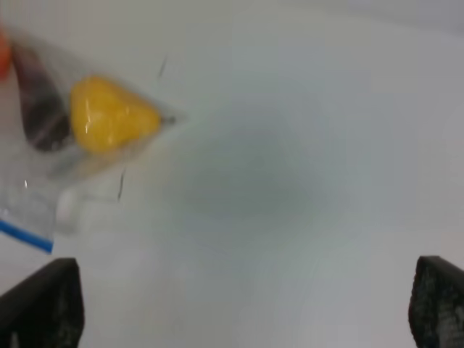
Along where the gripper points, the separation between its tips and the blue strip at [25, 235] is 269 millimeters.
To reach the blue strip at [25, 235], the hand has to go left.
